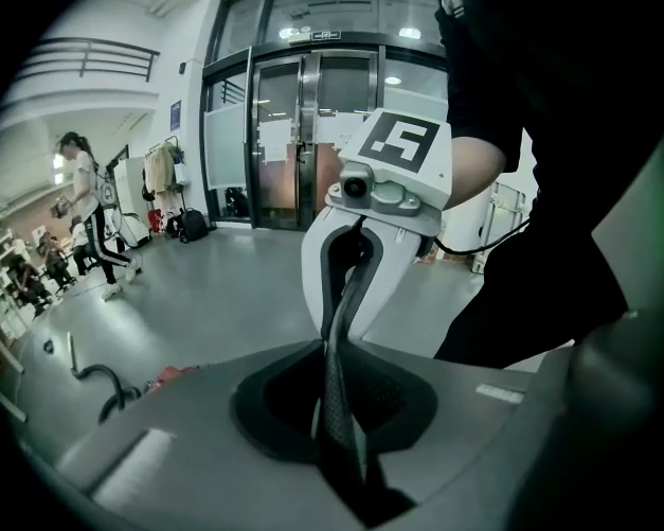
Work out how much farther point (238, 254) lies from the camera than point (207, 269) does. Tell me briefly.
How much farther point (238, 254) is than point (207, 269) from the camera: 0.9 feet.

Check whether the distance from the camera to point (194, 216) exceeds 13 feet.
no

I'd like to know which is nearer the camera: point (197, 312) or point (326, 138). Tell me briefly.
Comparing point (197, 312) with point (326, 138), the nearer to the camera is point (197, 312).

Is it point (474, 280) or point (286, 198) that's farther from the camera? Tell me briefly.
Of the two, point (474, 280) and point (286, 198), the farther is point (286, 198).

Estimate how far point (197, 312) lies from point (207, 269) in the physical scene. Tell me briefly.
The straight-line distance between point (207, 269) and point (197, 312) is 1.8 feet.

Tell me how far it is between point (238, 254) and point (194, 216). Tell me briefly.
The estimated distance from point (194, 216) to point (238, 254) is 3.3 feet.

